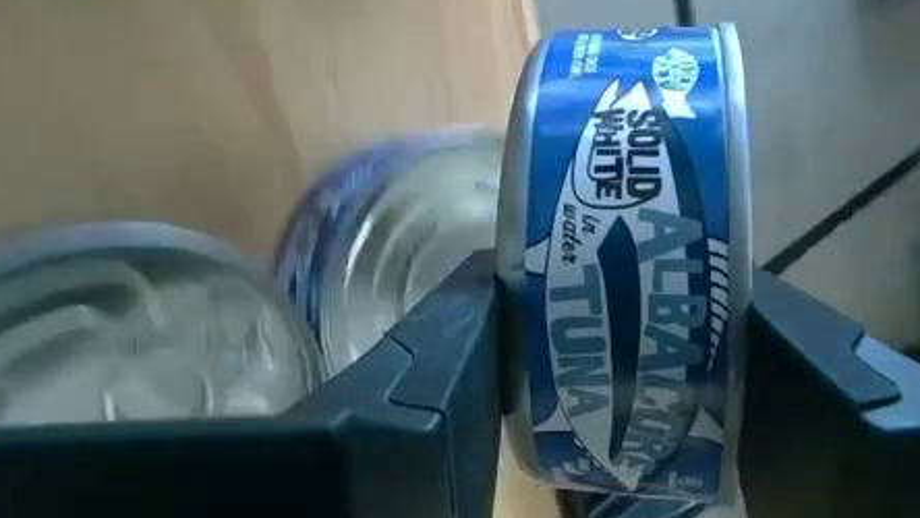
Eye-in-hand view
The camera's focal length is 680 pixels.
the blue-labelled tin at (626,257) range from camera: 8.4 centimeters
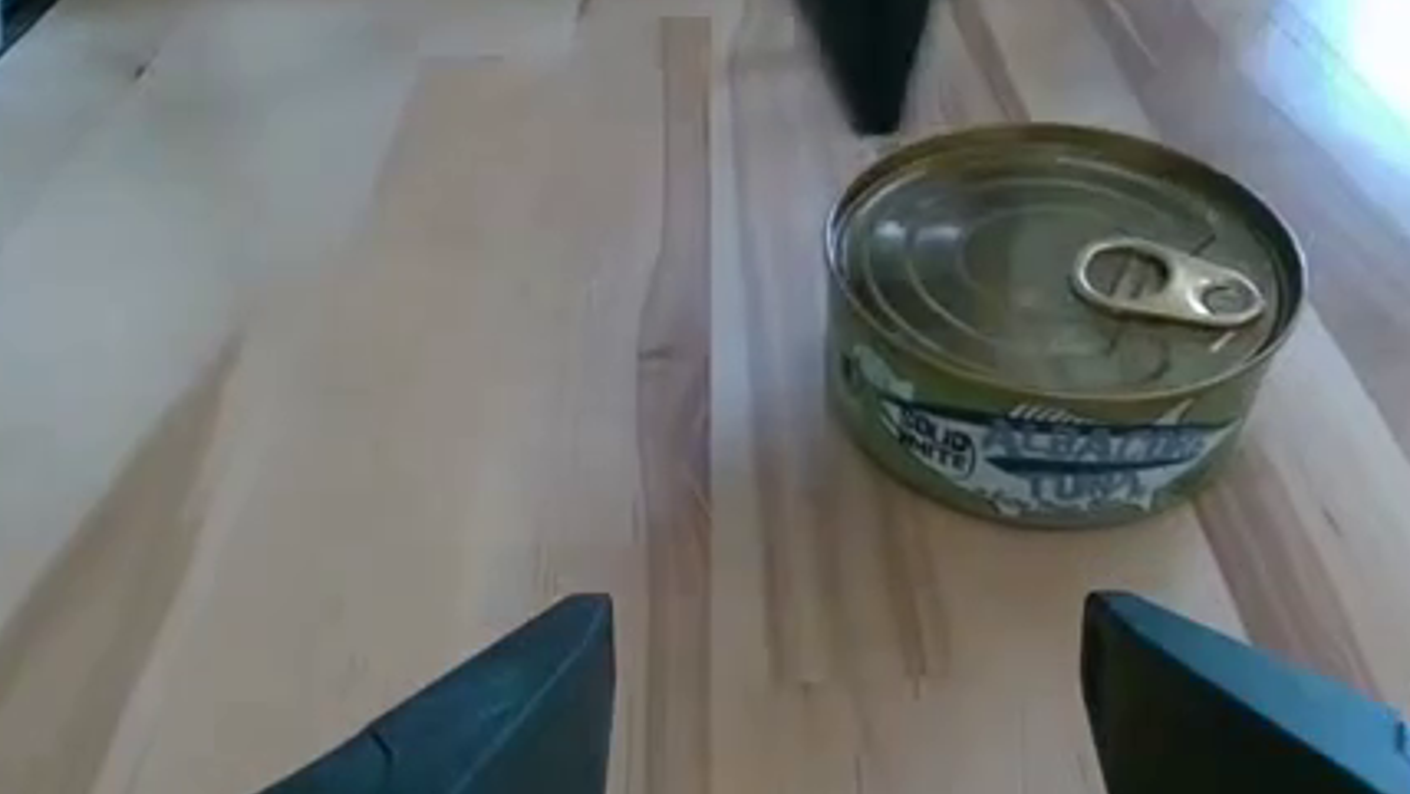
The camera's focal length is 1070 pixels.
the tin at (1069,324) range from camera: 18.2 centimeters
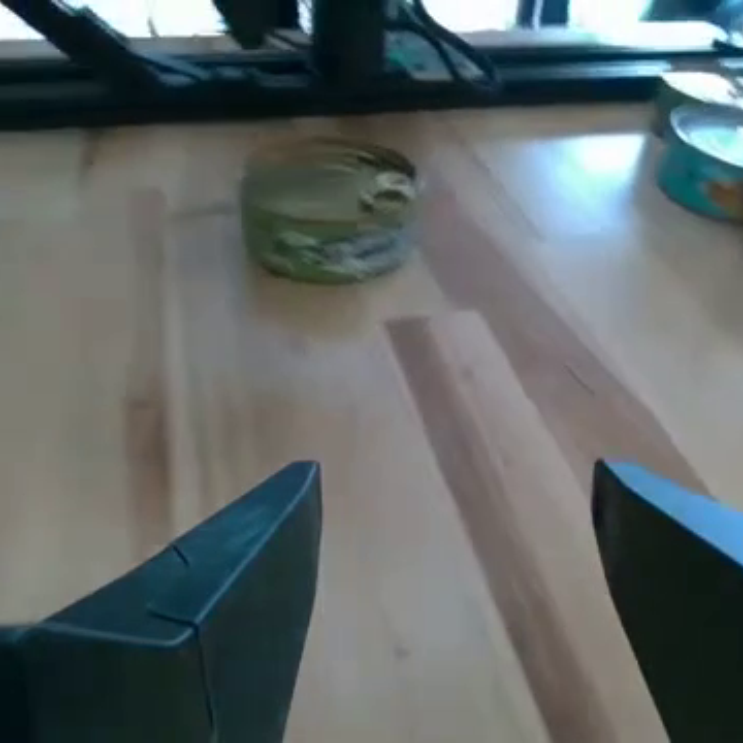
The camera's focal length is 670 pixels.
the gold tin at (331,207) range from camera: 29.7 centimeters
